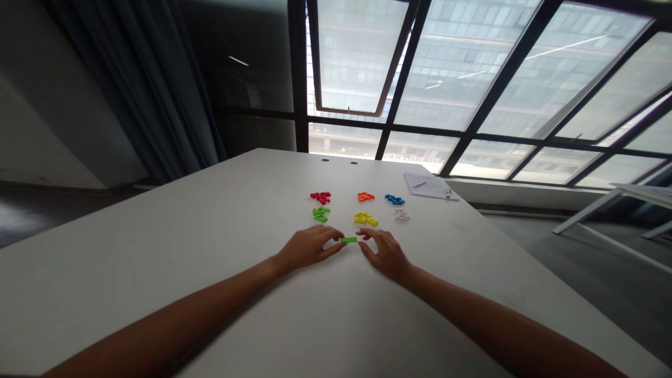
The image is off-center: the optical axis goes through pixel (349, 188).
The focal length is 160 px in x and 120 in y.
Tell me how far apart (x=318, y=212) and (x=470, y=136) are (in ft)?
6.285

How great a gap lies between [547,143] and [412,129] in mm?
1559

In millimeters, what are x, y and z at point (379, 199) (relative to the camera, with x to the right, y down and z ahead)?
(125, 59, 687)

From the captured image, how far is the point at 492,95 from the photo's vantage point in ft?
4.619

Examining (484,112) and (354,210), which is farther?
(484,112)

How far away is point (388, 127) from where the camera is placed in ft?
4.962

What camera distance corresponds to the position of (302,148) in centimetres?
169.5

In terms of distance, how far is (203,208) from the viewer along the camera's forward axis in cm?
65.1

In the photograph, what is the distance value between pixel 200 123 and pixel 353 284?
6.520ft

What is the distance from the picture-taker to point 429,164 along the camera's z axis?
2062mm

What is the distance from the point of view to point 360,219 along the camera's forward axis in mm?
518

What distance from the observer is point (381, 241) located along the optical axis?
0.333 meters

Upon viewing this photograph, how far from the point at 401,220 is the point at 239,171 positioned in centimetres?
74.3

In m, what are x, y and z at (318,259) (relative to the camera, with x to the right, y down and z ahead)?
(-0.064, 0.192, 0.338)

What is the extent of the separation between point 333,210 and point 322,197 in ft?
0.283

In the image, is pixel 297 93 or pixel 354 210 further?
pixel 297 93

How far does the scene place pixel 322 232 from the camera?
0.346 m

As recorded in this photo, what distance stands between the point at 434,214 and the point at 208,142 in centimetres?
203.0

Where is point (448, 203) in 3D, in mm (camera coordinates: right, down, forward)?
(430, 85, 712)

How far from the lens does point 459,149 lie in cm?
179.6
